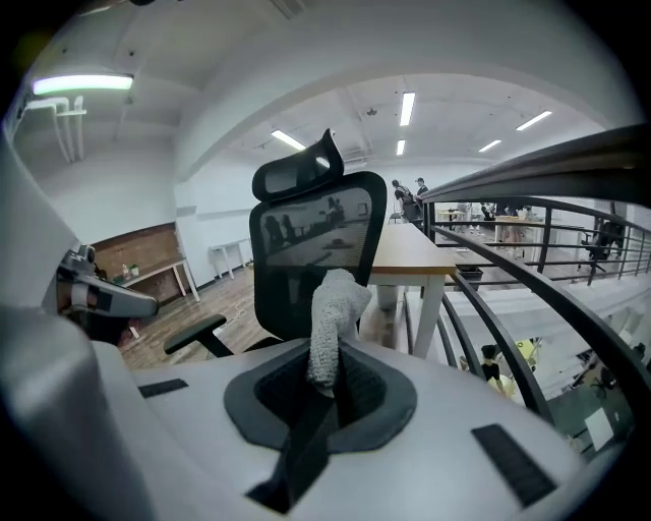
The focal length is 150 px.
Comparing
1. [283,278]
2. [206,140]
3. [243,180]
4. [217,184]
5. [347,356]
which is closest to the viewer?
[347,356]

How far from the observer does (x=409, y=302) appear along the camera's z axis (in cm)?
129.3

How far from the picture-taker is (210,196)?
2.57 metres

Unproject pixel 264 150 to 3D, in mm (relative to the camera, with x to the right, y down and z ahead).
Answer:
(-1699, -2991, 3386)

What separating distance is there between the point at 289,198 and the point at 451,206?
5.08 m

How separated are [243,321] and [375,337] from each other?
4.366 ft

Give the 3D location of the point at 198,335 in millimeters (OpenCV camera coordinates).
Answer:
(-438, 248, 396)

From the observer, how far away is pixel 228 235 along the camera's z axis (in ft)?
10.26

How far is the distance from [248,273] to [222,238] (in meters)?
1.00

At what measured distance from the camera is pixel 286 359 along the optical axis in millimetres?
73

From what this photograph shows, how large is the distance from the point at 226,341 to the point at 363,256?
4.938 ft

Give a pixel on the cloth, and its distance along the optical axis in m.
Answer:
(326, 352), 0.089 m

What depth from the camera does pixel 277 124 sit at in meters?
2.62

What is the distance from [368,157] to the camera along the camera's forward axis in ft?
16.27

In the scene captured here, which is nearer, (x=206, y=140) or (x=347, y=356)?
(x=347, y=356)

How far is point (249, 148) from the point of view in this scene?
10.153 ft

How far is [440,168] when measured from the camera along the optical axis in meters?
4.14

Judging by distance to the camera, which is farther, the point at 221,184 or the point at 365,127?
the point at 365,127
